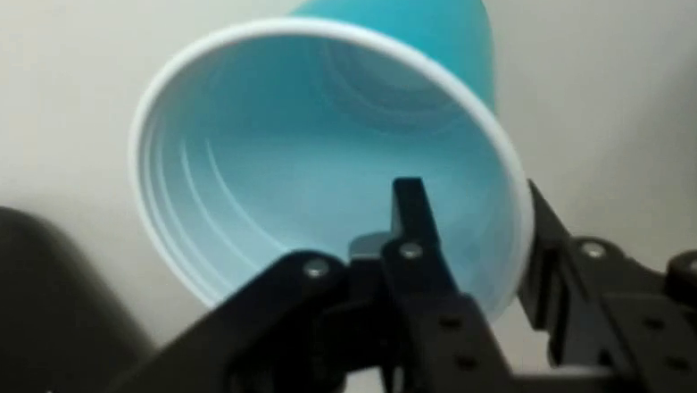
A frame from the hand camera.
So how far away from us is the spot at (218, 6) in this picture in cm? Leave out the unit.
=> 25.0
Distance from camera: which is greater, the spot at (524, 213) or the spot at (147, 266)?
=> spot at (147, 266)
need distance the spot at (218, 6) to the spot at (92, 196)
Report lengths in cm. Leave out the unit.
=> 10.7
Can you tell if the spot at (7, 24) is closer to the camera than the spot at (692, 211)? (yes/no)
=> yes
